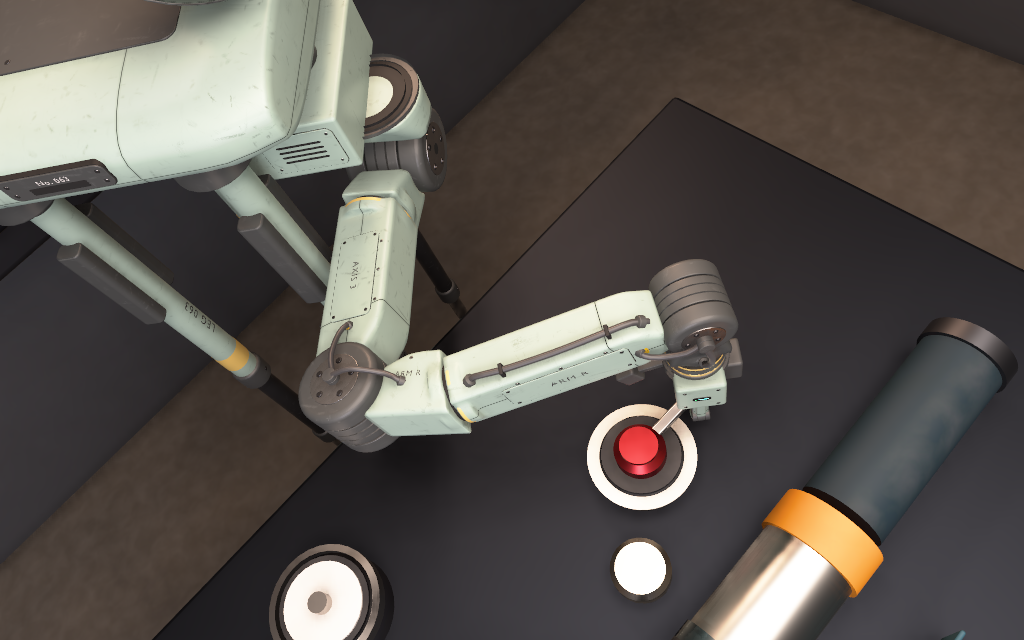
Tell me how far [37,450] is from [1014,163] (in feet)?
8.108

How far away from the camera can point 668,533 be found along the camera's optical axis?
0.896 metres

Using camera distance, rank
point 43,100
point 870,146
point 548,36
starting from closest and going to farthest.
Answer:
point 43,100 → point 870,146 → point 548,36

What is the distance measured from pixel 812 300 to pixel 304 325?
149.8cm

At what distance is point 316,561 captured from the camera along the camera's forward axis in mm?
919

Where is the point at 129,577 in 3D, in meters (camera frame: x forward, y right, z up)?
(1.914, -0.938, -0.632)

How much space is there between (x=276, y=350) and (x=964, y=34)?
2018mm

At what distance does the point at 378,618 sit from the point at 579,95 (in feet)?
5.813

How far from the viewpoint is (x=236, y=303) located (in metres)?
2.111

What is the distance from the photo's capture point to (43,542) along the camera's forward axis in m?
2.015

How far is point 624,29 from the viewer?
2.381 meters

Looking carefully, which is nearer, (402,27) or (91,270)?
(91,270)

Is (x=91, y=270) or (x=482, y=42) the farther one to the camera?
(x=482, y=42)

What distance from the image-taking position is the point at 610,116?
223.7 centimetres

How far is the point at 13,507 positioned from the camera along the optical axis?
1945 millimetres

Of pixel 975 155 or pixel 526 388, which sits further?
pixel 975 155

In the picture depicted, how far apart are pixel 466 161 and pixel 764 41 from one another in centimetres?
92.1

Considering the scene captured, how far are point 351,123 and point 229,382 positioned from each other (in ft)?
4.668

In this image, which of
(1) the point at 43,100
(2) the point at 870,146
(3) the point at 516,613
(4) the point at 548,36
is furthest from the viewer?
(4) the point at 548,36

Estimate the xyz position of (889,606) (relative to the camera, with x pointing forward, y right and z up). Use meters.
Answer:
(0.812, 0.393, -0.298)

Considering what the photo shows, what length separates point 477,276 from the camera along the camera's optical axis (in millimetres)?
2088

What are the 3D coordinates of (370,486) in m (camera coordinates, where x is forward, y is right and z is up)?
(1.007, -0.183, -0.215)

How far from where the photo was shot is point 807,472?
892 millimetres
